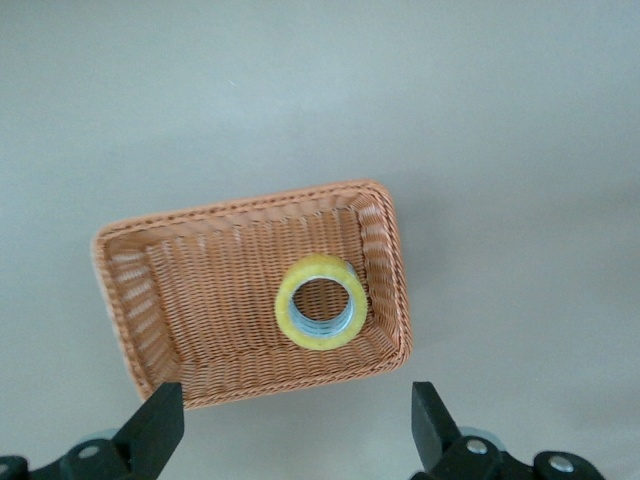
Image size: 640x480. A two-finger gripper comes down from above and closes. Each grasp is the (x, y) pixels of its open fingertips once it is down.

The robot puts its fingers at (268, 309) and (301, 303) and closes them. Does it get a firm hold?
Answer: Yes

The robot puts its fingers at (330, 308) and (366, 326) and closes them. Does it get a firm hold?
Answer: Yes

